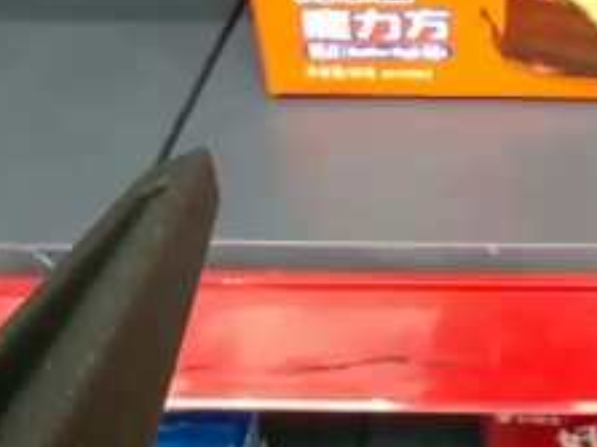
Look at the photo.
| further back: the spot at pixel (199, 424) or the spot at pixel (408, 167) | spot at pixel (199, 424) |
| the spot at pixel (520, 319) observed depth (metres) | 0.25 |
| Euclidean the spot at pixel (408, 167)–the spot at pixel (520, 319) (metres) | 0.07 |
| the spot at pixel (518, 362) or the spot at pixel (175, 140) nearer camera | spot at pixel (518, 362) |
